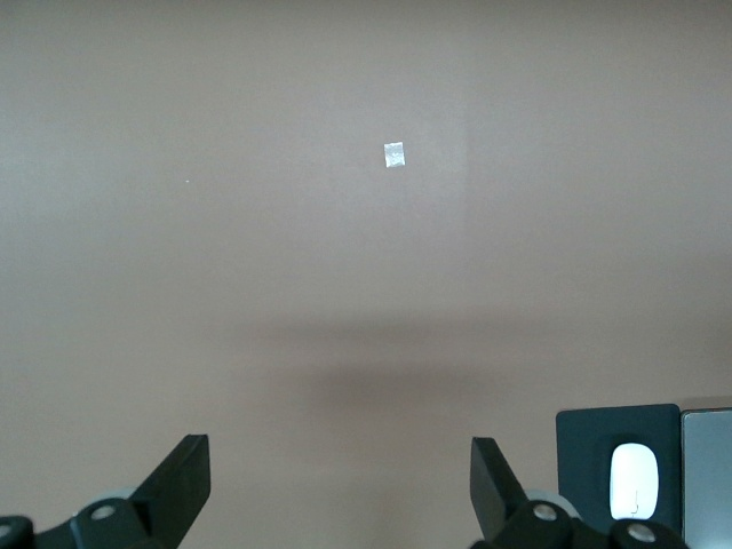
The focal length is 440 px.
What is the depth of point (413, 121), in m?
0.559
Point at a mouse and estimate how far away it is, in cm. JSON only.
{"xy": [633, 480], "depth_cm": 57.8}
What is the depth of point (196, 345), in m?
0.619
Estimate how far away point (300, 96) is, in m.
0.564
